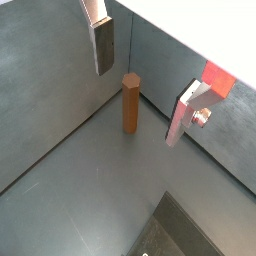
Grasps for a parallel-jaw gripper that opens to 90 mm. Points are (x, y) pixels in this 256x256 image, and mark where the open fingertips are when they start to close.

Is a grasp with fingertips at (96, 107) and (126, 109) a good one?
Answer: No

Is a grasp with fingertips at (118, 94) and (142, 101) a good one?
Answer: Yes

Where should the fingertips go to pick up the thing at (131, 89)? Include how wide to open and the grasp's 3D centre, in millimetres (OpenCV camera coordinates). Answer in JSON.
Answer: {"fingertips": [[116, 96], [144, 97]], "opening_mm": 54, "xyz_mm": [11, -46, 299]}

